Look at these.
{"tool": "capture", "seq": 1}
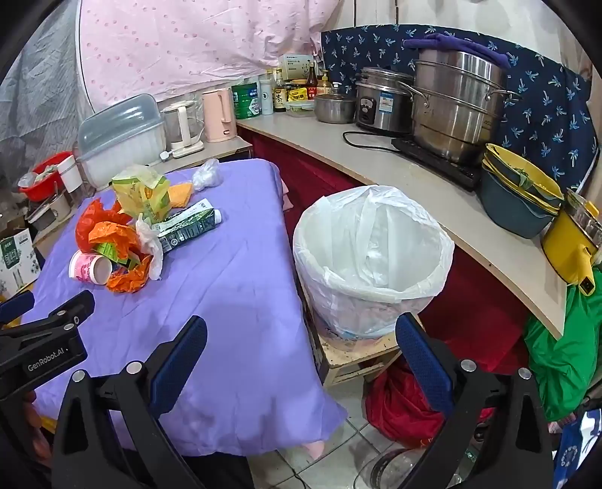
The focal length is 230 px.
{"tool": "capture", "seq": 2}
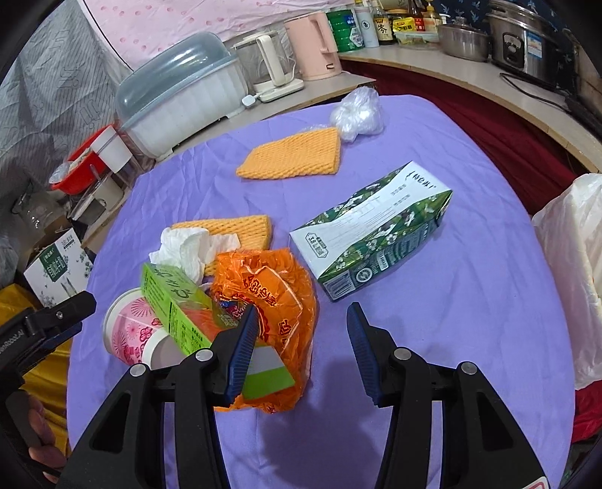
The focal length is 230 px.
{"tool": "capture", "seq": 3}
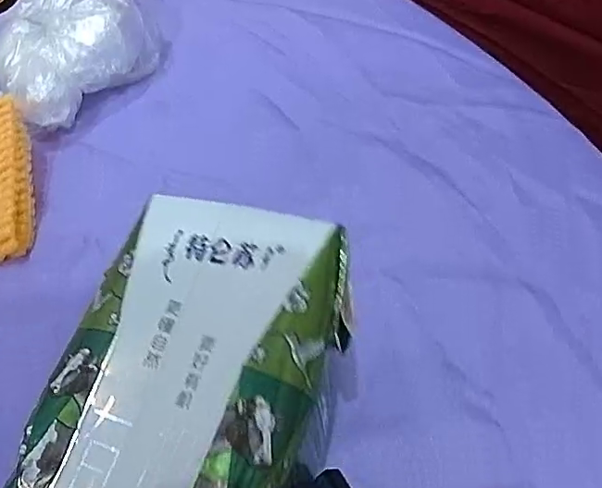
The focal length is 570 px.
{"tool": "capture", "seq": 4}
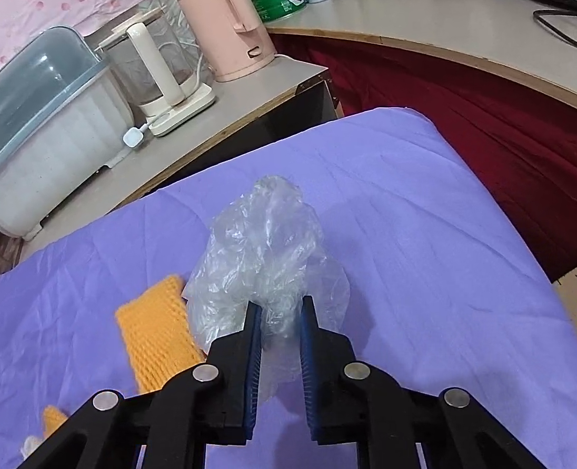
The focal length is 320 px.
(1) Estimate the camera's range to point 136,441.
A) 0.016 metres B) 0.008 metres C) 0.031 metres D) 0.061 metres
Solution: D) 0.061 metres
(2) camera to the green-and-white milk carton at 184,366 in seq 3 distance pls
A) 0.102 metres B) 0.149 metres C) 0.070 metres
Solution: A) 0.102 metres
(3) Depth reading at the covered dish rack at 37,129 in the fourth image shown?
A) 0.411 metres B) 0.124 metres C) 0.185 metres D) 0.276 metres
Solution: A) 0.411 metres
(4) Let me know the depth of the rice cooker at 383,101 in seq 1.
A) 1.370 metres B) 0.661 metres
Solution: B) 0.661 metres
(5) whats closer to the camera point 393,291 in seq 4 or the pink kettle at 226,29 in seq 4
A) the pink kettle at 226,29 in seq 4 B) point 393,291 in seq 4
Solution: B) point 393,291 in seq 4
